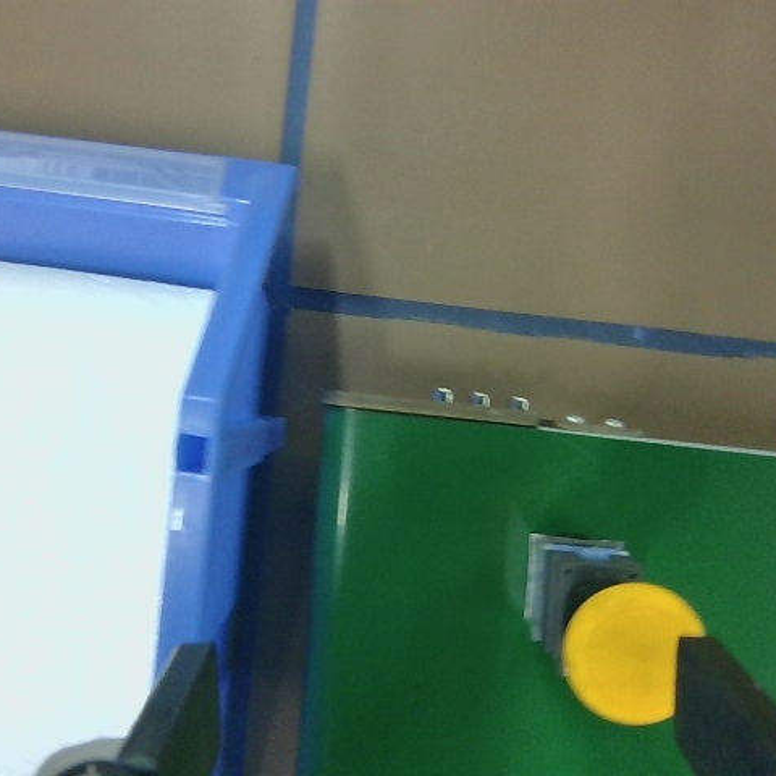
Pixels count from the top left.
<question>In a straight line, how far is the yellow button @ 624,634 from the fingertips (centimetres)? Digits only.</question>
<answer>8</answer>
